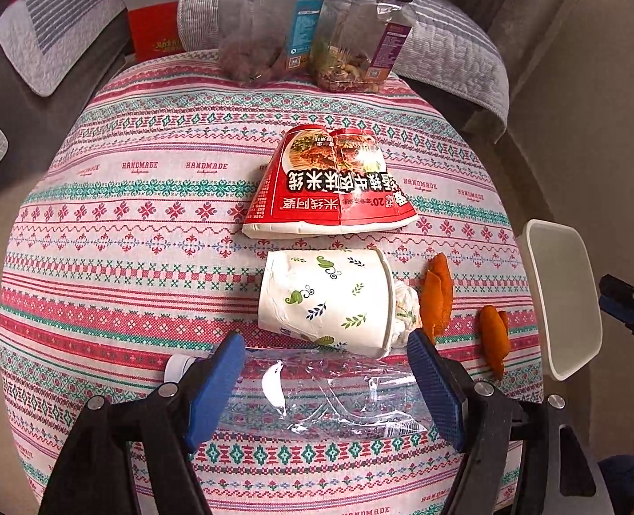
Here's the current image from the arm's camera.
<question>From this vantage point, how far off is the spot at pixel (281,346)? No need to be exact. Say it as you would aloud.</question>
<answer>nineteen centimetres</answer>
<question>What's the depth of the tipped paper cup at (327,302) in this frame? No need to be exact. Say it as you would aloud.</question>
<answer>sixteen centimetres</answer>
<question>distance from camera to the patterned tablecloth at (109,256)? No need to be exact. Say it as you would aloud.</question>
<answer>nineteen centimetres</answer>
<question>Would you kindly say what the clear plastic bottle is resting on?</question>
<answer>The bottle is resting on a table covered with a patterned cloth.</answer>
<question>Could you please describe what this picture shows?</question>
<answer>A two-fingered gripper is over a cloth-covered table with a clear plastic bottle, a printed paper cup, a crushed red noodle container and pieces of orange peel.</answer>
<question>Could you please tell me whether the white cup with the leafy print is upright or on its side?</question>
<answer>On its side</answer>
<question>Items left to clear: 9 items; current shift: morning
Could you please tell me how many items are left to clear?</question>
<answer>9 items</answer>
<question>Where along the depth axis is the flattened red noodle bowl at (327,185), counting from the camera? No need to be exact. Say it as you would aloud.</question>
<answer>nineteen centimetres</answer>
